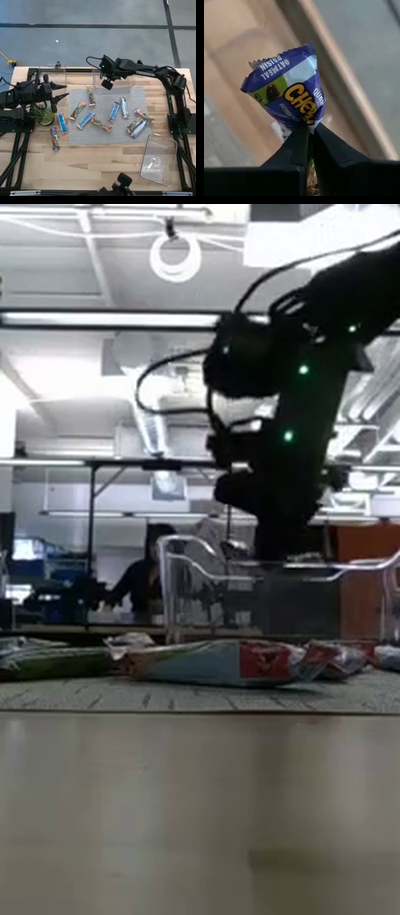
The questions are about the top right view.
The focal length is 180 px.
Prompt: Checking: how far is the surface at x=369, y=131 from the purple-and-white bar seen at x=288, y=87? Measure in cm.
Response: 17.4

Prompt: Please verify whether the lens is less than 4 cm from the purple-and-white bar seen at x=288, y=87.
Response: nope

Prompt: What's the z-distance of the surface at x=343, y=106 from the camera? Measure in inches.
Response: 8.8

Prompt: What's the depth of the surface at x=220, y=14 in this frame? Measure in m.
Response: 0.181

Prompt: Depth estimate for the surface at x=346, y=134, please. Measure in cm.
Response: 22.5

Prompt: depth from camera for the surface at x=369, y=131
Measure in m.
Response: 0.227

